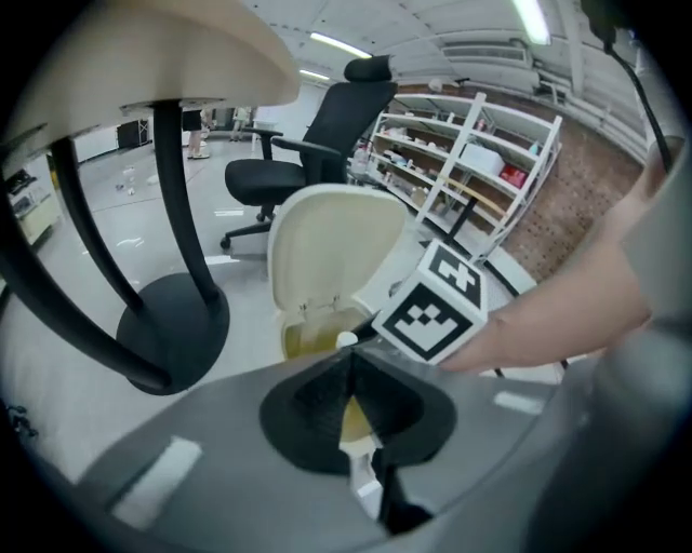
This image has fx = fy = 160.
How far into the scene is the spot at (448, 349), counting from the camera, in meters? Tell me briefly.
That's 0.125 meters.

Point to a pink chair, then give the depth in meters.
I can't answer that: there isn't a pink chair in the photo.

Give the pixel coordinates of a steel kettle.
I don't see the steel kettle anywhere in the frame.

Which is the closer of the two, the black office chair or the spot at (434, 147)? Tell me briefly.
Looks like the black office chair.

